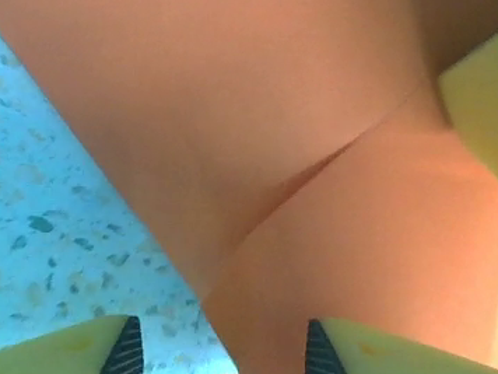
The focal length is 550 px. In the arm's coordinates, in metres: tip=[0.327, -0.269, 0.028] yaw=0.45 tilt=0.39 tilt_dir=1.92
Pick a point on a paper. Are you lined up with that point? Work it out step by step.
Paper: at (231, 45)
Going straight down, the gripper lands at: (221, 302)
Gap right in the image ≈ 0.002 m
Gap up in the image ≈ 0.052 m
Image right, in the arm's axes = (cos(yaw), sin(yaw)) = (cos(0.45), sin(0.45)) = (0.900, 0.435)
Image up, in the arm's axes = (-sin(yaw), cos(yaw)) = (-0.435, 0.900)
Move = gap right · image right + gap up · image up = 0.002 · (0.900, 0.435) + 0.052 · (-0.435, 0.900) = (-0.021, 0.048) m
New position = tip + move = (0.327, -0.269) + (-0.021, 0.048) = (0.306, -0.221) m
Distance to move = √((-0.021)² + 0.048²) = 0.052 m
Lined up (within 0.02 m)? 0.052 ≥ 0.02, so no
